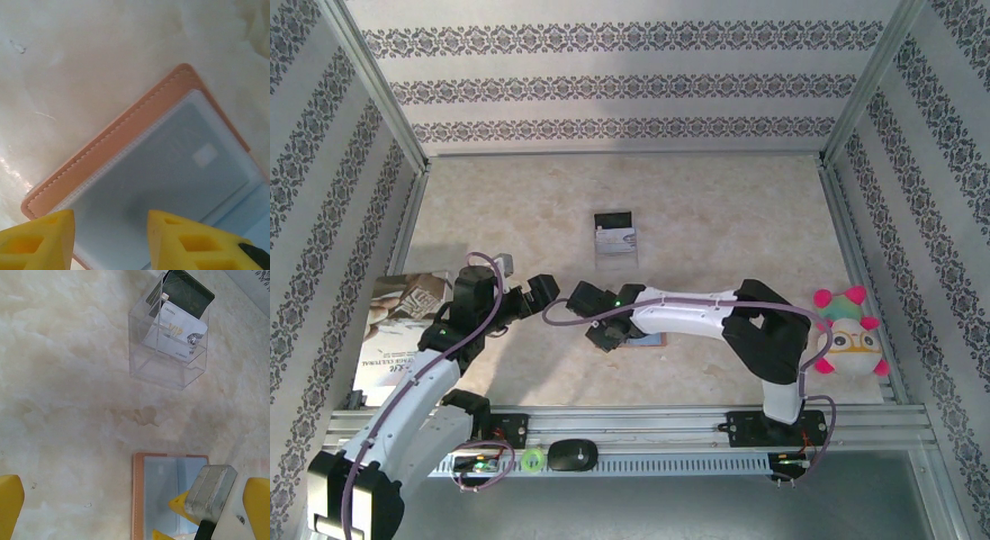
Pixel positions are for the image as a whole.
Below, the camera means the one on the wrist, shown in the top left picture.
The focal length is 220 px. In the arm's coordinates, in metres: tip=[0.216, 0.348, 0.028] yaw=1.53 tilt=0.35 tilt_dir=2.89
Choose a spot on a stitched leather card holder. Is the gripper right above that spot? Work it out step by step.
Stitched leather card holder: at (116, 135)
Going straight down, the gripper lands at: (109, 209)
Error right in the image ~ 0.004 m
Error up in the image ~ 0.035 m
Image right, in the arm's axes = (cos(yaw), sin(yaw)) = (cos(1.53), sin(1.53)) = (0.041, 0.999)
Image up, in the arm's axes = (-sin(yaw), cos(yaw)) = (-0.999, 0.041)
Move = error right * image right + error up * image up = 0.004 * (0.041, 0.999) + 0.035 * (-0.999, 0.041) = (-0.035, 0.005) m
Goal = tip + move = (0.216, 0.348) + (-0.035, 0.005) = (0.181, 0.353) m
Distance to move = sqrt((-0.035)**2 + 0.005**2) = 0.035 m
Lined up (within 0.02 m)? 0.035 >= 0.02, so no
